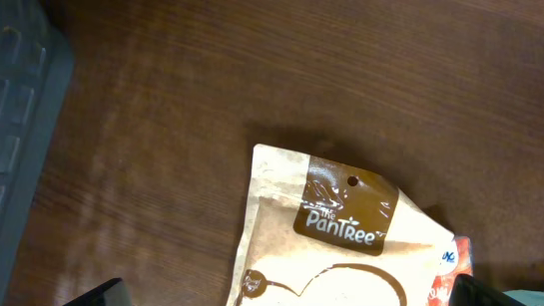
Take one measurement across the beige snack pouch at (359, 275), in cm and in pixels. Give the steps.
True size ≈ 15.1 cm
Opposite edges: (237, 251), (429, 290)
Apparent size = √((429 - 237)² + (290 - 251)²) = 196 px
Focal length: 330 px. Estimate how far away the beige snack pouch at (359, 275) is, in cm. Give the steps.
Distance from the camera = focal length · true size / apparent size = 330 · 15.1 / 196 = 25.4 cm
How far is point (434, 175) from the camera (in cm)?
27.0
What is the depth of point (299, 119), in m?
0.274
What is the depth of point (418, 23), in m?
0.275
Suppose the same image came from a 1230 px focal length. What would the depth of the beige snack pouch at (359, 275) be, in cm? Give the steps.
Distance from the camera = focal length · true size / apparent size = 1230 · 15.1 / 196 = 94.8 cm
